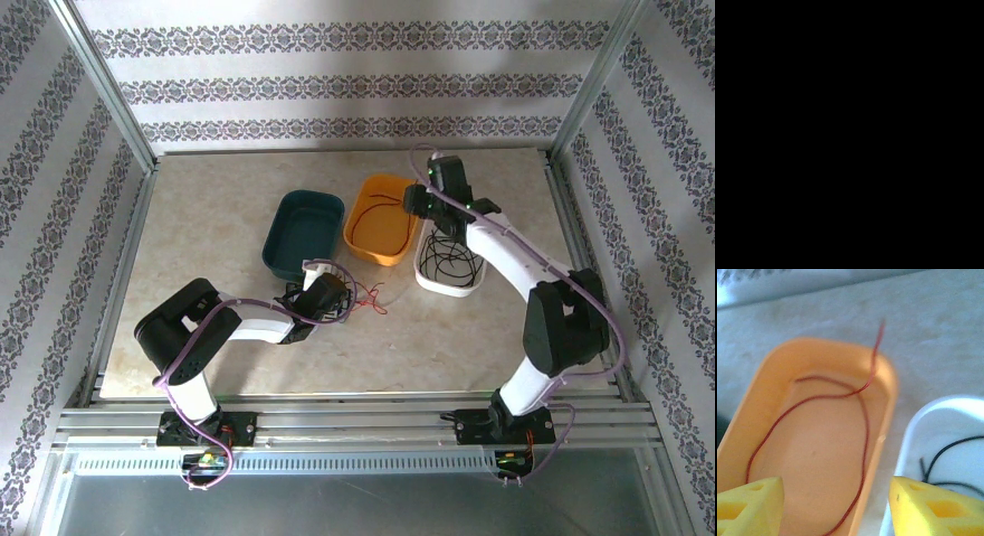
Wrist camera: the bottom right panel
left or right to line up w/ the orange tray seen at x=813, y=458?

With the gripper as reference, the orange tray seen at x=813, y=458 sits to the left.

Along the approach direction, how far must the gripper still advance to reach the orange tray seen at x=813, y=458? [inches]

Moving straight along its axis, the tool tip reaches the level of the orange tray seen at x=813, y=458 after 5.7 in.

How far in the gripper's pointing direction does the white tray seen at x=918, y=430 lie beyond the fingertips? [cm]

The white tray seen at x=918, y=430 lies ahead of the gripper tips, along the gripper axis, by 10.4 cm.

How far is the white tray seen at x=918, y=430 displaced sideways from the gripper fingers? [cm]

For the fingers to line up with the white tray seen at x=918, y=430, the hand should shift 7.8 cm to the right.

